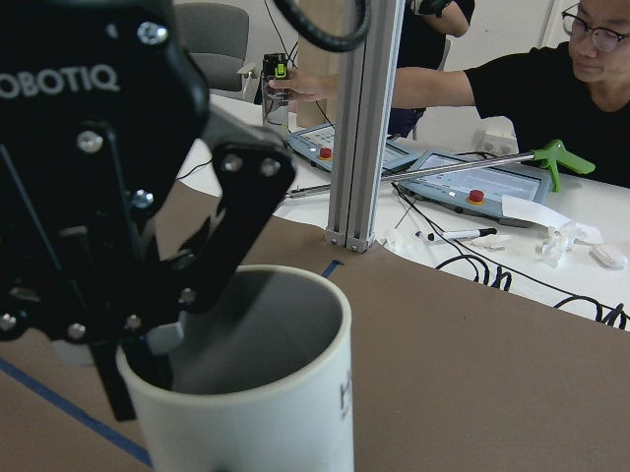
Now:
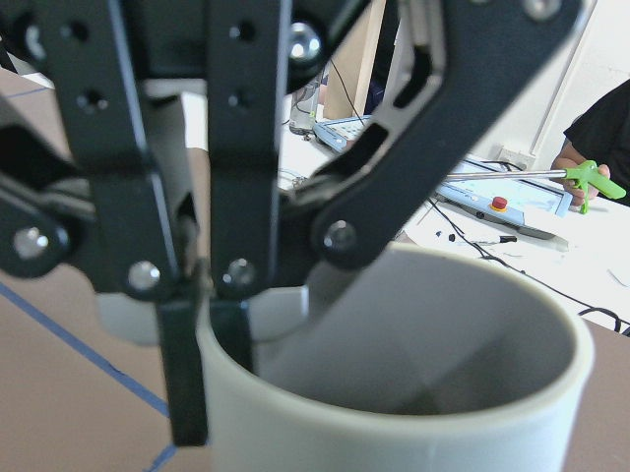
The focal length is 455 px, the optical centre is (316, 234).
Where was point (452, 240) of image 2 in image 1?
[431, 239]
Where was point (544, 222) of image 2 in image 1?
[522, 210]
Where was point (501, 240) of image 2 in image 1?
[481, 233]
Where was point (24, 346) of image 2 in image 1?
out of view
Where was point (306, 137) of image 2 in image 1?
hidden
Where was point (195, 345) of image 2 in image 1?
on the gripper
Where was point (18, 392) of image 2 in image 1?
out of view
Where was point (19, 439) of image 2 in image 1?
out of view
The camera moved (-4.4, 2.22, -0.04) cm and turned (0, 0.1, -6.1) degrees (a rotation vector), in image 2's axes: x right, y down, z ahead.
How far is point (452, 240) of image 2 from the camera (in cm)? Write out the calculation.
In image 1: (431, 239)
Lens distortion: small
Without the rotation = (431, 239) rotated by (0, -0.1, 6.1) degrees = (429, 251)
Parallax in x = 429 - 452 = -23 px
Pixels from centre = 429 - 316 = 113 px
Depth = (focal length × move right - pixels from centre × move ahead) / parallax = (455 × (-4.4) - 113 × (-0.04)) / (-23) = (-2002 - (-4.52)) / (-23) = -1997.48 / (-23) = 86.8 cm
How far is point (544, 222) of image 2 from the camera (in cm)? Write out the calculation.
In image 1: (522, 210)
Lens distortion: small
Without the rotation = (522, 210) rotated by (0, -0.1, 6.1) degrees = (522, 232)
Parallax in x = 522 - 544 = -22 px
Pixels from centre = 522 - 316 = 206 px
Depth = (focal length × move right - pixels from centre × move ahead) / parallax = (455 × (-4.4) - 206 × (-0.04)) / (-22) = (-2002 - (-8.24)) / (-22) = -1993.76 / (-22) = 90.6 cm
